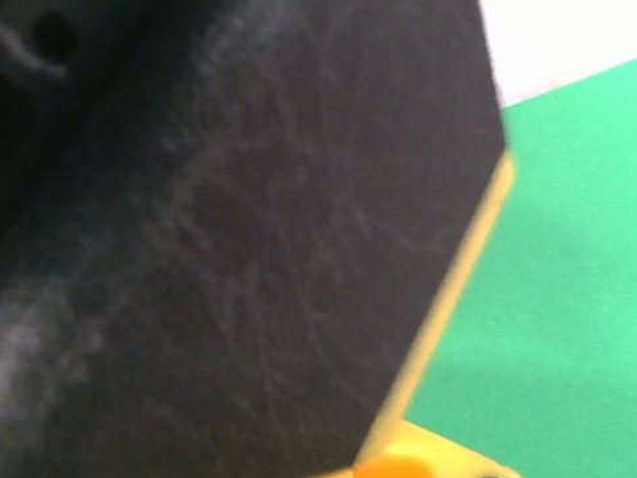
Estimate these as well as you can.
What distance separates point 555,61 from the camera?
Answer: 164 millimeters
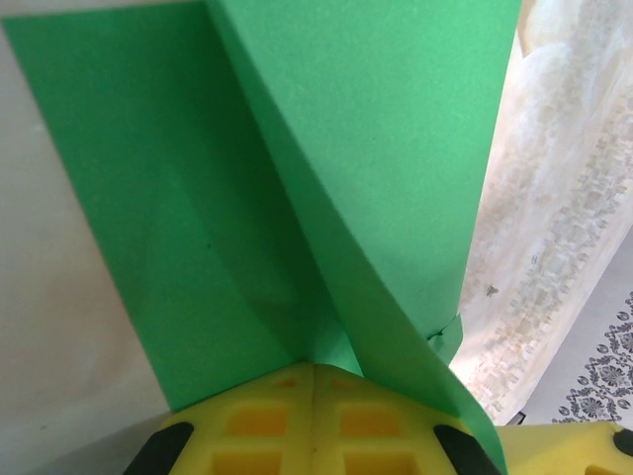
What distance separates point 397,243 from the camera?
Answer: 90 millimeters
